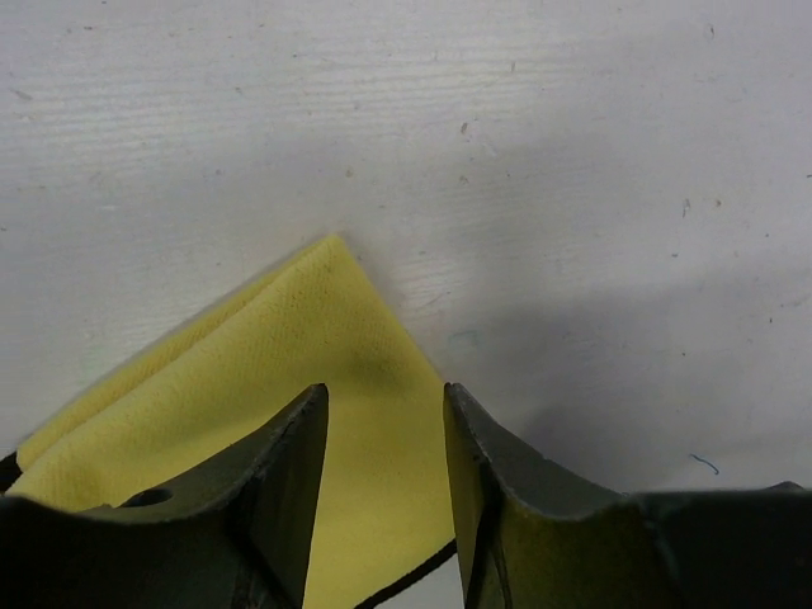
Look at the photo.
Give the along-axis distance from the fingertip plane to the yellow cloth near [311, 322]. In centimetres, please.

approx. 3.6 centimetres

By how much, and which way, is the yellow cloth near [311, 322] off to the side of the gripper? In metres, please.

left 0.029 metres

